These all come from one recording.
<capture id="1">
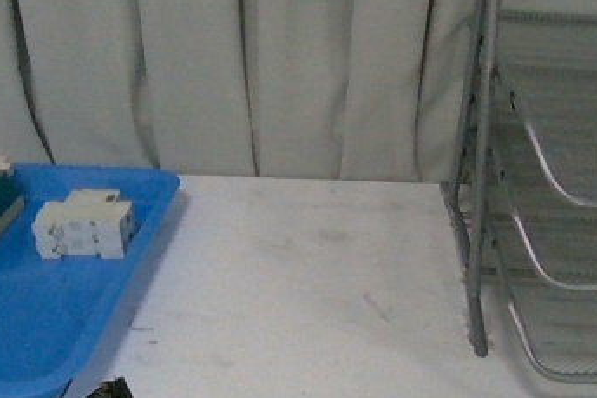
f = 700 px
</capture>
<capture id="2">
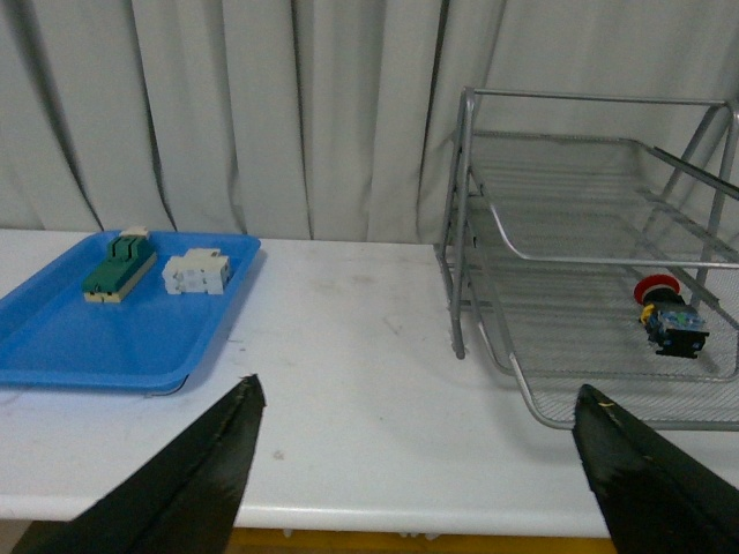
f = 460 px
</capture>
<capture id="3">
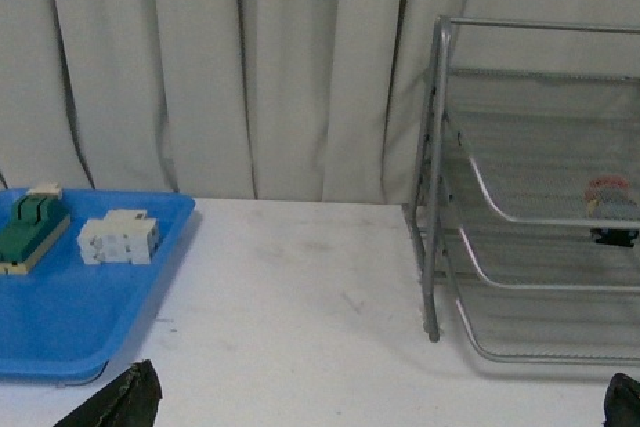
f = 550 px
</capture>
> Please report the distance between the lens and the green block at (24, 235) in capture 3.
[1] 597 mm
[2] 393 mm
[1] 597 mm
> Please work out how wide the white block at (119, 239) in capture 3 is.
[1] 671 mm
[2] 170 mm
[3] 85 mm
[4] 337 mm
[3] 85 mm
